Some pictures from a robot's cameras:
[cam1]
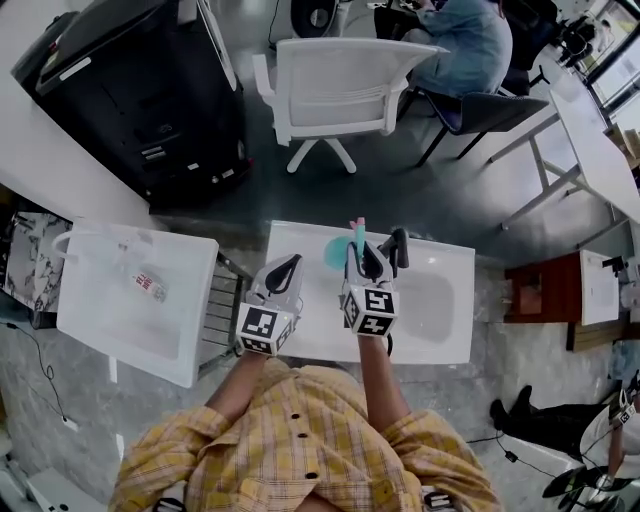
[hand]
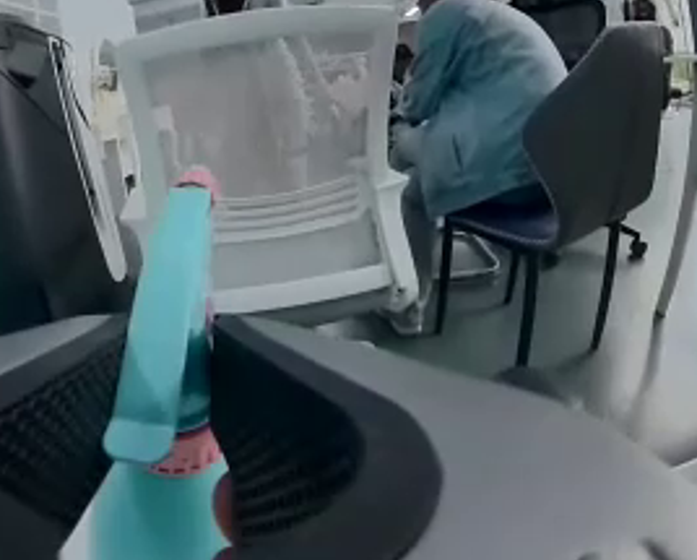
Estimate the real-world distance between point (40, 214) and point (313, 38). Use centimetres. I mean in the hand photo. 63.5
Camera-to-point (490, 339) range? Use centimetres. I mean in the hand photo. 124.6
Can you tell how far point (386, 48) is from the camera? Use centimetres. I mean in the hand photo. 55.6
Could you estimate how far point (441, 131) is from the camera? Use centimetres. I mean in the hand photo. 100.1
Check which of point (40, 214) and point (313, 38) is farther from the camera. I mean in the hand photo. point (40, 214)
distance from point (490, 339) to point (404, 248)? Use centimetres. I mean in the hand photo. 61.4
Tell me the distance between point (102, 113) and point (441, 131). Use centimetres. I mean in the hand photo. 286.6
